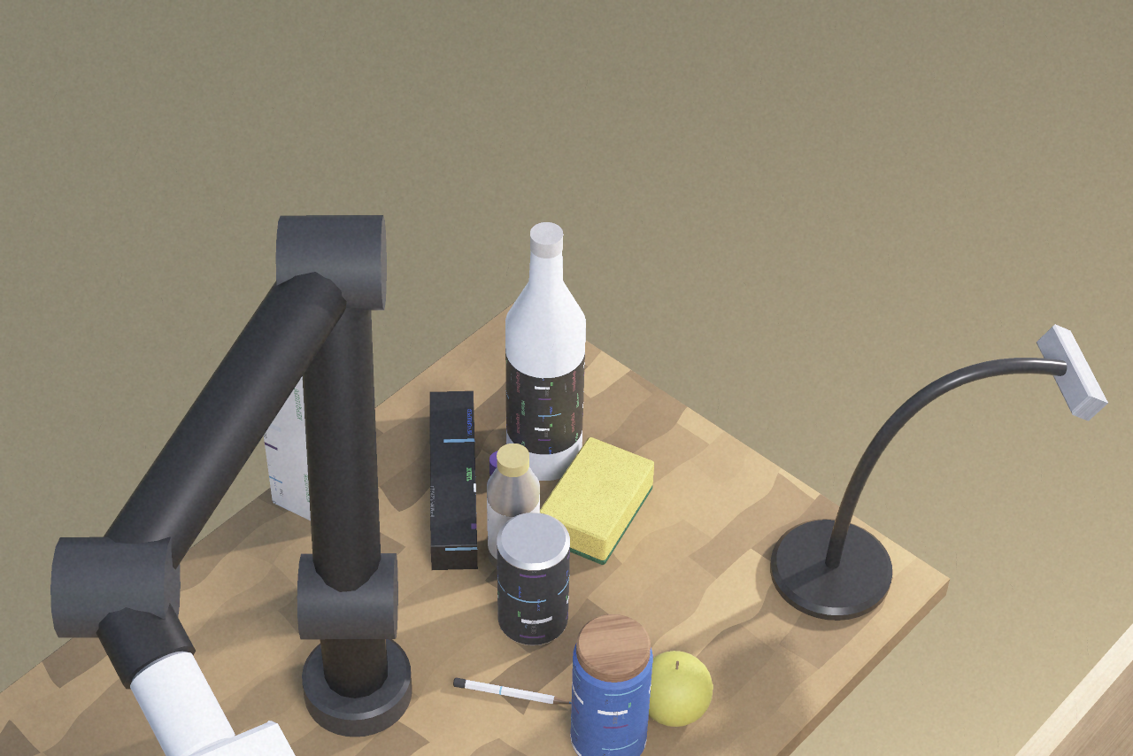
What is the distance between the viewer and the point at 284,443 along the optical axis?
199.0 centimetres

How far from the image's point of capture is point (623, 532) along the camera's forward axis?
2048 mm

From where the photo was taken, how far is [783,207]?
3432 millimetres

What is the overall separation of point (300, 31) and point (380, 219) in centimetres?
215.9

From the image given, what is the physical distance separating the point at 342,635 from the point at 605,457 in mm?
382

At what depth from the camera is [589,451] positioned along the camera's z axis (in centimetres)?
207.2

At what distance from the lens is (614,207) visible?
342.6 cm

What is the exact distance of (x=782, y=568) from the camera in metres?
2.005

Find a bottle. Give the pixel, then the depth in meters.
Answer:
[545, 361], 1.972 meters

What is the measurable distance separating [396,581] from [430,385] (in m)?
0.389

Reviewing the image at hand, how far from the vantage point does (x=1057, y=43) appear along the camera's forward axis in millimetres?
3736

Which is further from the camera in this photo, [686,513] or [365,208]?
[365,208]

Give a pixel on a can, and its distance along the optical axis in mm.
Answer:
(533, 578), 1882 mm

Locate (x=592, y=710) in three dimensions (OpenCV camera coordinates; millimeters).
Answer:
(22, 285, 1805)

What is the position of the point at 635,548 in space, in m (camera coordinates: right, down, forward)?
(0.066, 0.165, 2.042)

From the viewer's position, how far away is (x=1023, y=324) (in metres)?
3.258

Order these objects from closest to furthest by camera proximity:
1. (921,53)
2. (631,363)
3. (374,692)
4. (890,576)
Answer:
(374,692)
(890,576)
(631,363)
(921,53)

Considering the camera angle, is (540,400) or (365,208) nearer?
(540,400)

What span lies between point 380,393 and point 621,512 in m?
1.171
